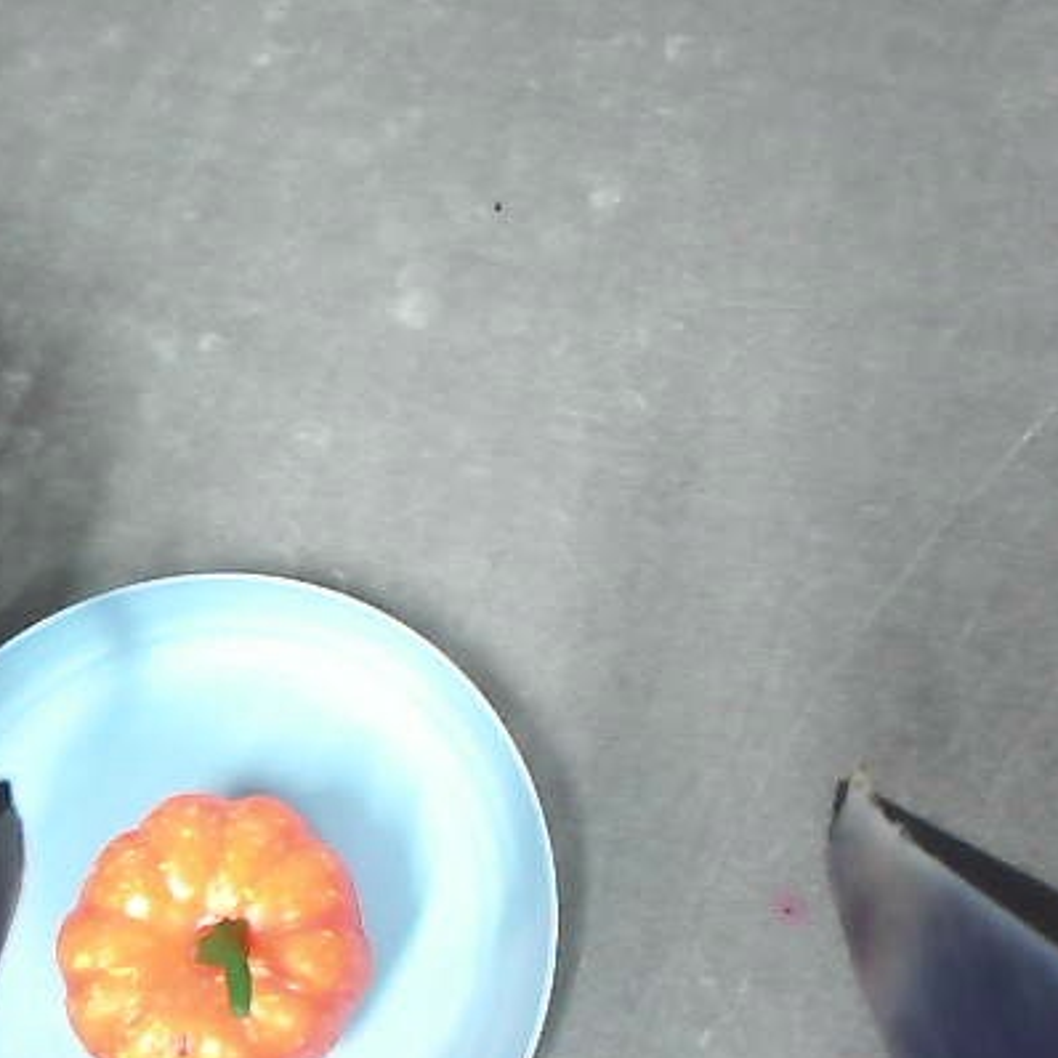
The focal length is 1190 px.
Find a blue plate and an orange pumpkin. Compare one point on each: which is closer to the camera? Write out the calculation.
Blue plate: pixel (227, 684), depth ≈ 37.6 cm
Orange pumpkin: pixel (213, 955), depth ≈ 29.0 cm
Compare the depths: 29.0 < 37.6
Closer to the camera: orange pumpkin
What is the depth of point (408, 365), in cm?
42.7
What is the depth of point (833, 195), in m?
0.453
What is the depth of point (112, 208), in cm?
45.8
